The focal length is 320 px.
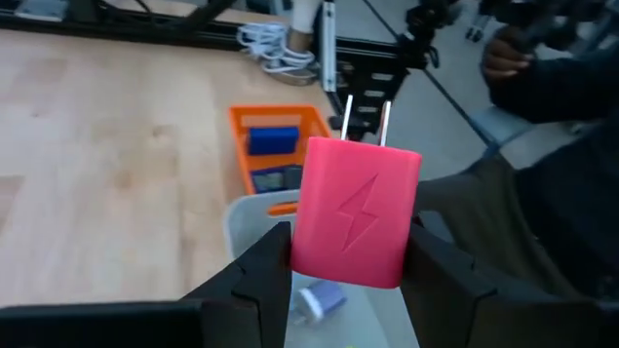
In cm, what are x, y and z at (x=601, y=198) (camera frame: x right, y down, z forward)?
(47.6, 4.0, 50.5)

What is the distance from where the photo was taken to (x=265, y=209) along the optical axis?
0.874ft

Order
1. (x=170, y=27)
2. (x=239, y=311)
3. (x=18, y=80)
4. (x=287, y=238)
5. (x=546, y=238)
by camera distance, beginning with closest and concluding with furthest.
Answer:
1. (x=239, y=311)
2. (x=287, y=238)
3. (x=18, y=80)
4. (x=170, y=27)
5. (x=546, y=238)

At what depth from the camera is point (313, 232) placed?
3.47 inches

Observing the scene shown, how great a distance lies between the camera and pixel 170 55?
0.506 metres

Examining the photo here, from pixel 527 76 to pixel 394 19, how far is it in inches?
128.15

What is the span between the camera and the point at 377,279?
0.289ft

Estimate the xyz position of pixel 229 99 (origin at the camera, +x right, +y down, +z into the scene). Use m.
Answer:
(-0.117, -0.109, 0.464)

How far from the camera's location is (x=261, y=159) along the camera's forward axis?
394 mm

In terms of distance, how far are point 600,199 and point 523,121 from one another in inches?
11.77

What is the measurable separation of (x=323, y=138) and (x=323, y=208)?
0.019m

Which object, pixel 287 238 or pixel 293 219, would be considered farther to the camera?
pixel 293 219

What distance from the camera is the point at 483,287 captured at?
62 mm

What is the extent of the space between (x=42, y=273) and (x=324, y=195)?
0.286 metres

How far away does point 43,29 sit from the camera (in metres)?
0.461

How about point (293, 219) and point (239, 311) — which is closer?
point (239, 311)

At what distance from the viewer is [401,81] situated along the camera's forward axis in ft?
2.319

